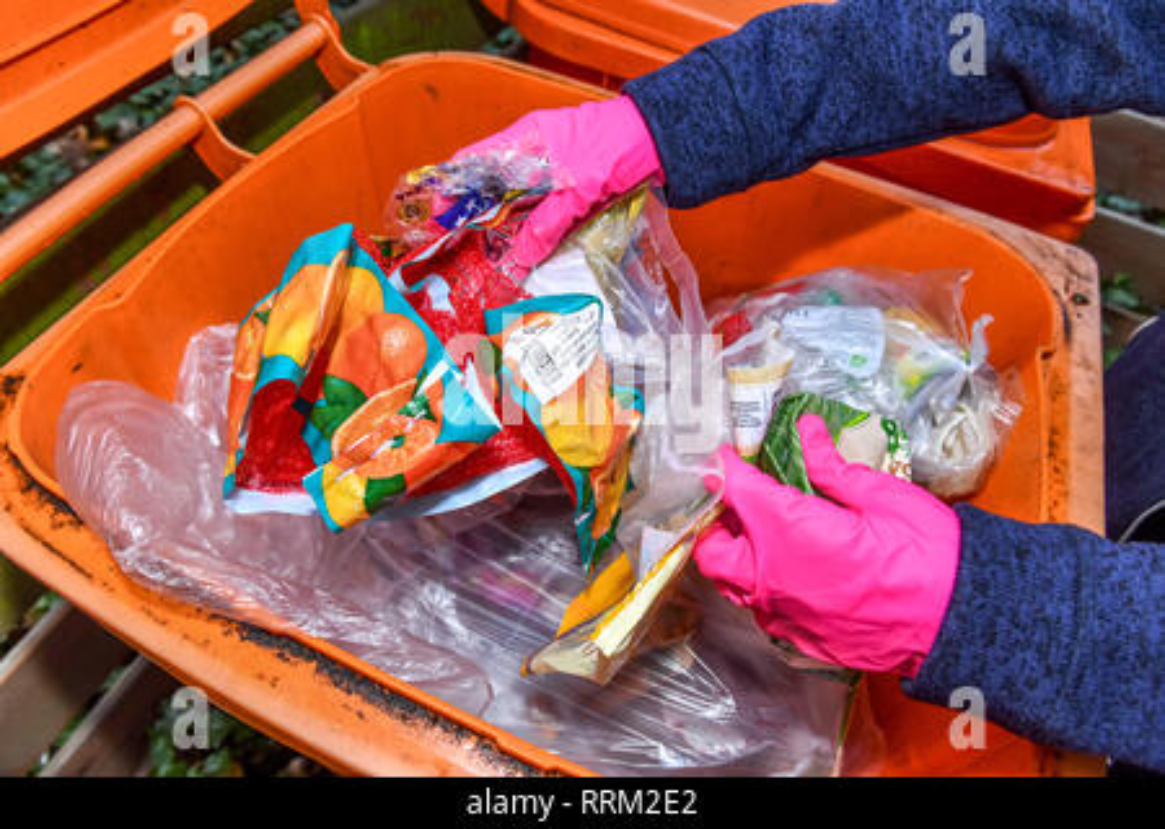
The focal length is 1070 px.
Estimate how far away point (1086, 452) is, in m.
0.654
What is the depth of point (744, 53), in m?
0.650
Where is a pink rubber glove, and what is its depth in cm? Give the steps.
Pixel: (834, 558)
Edges: (710, 485), (943, 615)
Size in pixels = √((943 − 710)² + (615 − 485)²) = 267 px
Physical size ≈ 13.8 cm
Distance = focal length × physical size ÷ size in pixels = 1070 × 13.8 ÷ 267 = 55.3 cm
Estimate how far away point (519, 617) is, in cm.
72.6
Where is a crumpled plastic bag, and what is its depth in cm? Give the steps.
Pixel: (438, 599)
Edges: (58, 444), (834, 762)
Size in pixels = √((834 − 58)² + (762 − 444)²) = 839 px
Physical size ≈ 53.4 cm
Distance = focal length × physical size ÷ size in pixels = 1070 × 53.4 ÷ 839 = 68.1 cm
